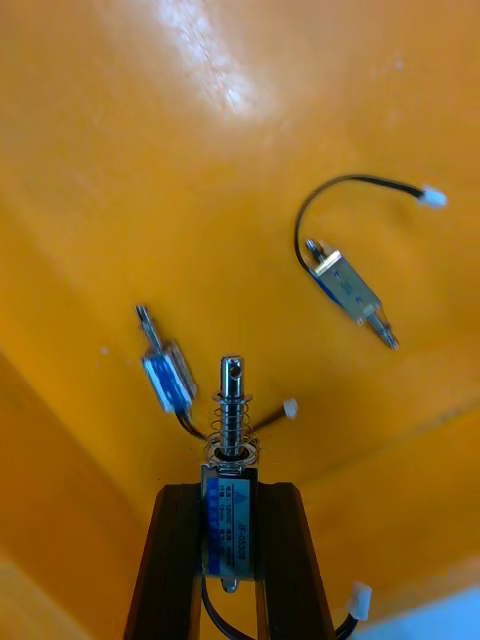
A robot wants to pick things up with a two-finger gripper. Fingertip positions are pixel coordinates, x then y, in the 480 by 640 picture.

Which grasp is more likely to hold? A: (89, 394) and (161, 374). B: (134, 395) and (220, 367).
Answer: B

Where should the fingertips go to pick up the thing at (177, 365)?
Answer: [[127, 366], [201, 340]]

